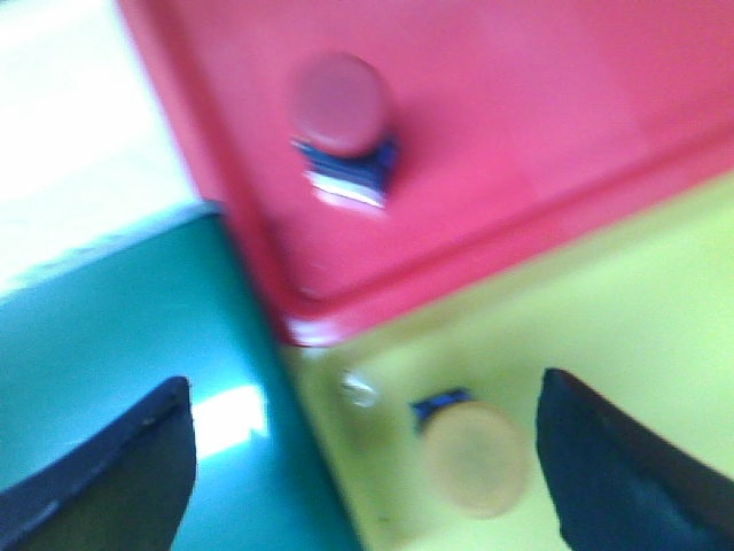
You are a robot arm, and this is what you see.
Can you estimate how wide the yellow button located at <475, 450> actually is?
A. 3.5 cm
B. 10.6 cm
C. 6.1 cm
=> A. 3.5 cm
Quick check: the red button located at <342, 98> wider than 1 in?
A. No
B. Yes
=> B. Yes
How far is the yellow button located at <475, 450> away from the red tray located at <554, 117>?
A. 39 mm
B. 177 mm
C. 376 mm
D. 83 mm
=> B. 177 mm
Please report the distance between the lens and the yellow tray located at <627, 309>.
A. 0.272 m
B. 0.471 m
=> A. 0.272 m
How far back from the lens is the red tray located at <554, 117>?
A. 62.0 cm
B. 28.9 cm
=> B. 28.9 cm
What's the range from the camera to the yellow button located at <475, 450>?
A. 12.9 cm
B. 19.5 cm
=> B. 19.5 cm
